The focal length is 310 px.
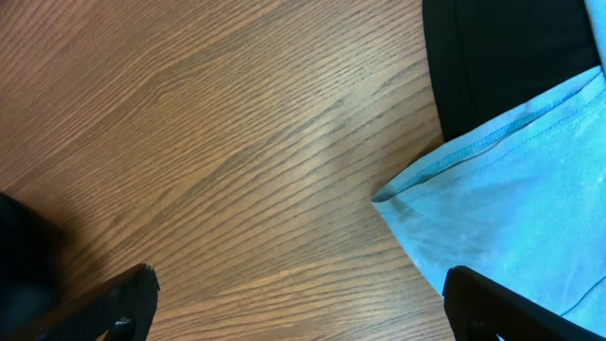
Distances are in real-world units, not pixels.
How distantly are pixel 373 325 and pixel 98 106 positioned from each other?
0.346m

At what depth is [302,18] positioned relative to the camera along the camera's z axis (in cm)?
24.6

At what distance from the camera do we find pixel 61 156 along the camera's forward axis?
1.116ft

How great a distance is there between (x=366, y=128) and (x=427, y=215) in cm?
8.4

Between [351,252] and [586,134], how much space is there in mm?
186

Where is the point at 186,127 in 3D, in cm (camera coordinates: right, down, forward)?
(-10.9, -4.0, 29.2)

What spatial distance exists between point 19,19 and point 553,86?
490mm

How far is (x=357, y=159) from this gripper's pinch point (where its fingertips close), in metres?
0.172

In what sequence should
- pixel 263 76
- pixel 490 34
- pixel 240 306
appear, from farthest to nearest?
pixel 240 306, pixel 263 76, pixel 490 34

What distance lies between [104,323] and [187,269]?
27.0cm

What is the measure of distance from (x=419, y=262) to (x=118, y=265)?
321mm

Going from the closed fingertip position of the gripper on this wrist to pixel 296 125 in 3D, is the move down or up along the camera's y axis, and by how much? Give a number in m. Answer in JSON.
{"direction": "up", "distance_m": 0.072}

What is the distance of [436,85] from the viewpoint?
0.745 feet

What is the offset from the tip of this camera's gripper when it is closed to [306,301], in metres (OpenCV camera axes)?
(0.006, 0.091, 0.197)

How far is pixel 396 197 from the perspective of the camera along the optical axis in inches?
9.61

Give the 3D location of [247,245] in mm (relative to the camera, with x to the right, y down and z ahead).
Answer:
(-51, 74, 297)

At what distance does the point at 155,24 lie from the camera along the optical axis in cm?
28.1

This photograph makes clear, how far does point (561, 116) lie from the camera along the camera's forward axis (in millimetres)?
201

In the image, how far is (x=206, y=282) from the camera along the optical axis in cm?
31.8

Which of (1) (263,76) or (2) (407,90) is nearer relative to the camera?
(2) (407,90)

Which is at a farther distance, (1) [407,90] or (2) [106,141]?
(2) [106,141]

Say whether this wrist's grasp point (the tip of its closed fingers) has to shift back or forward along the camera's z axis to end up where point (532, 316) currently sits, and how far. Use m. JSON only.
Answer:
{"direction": "back", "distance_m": 0.033}

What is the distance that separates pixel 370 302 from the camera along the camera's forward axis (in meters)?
0.275

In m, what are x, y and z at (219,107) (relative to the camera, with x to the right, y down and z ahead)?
(-0.074, -0.056, 0.279)

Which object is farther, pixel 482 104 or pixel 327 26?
pixel 327 26

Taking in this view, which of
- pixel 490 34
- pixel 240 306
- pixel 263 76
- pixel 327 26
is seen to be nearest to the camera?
pixel 490 34

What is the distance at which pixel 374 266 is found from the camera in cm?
26.8
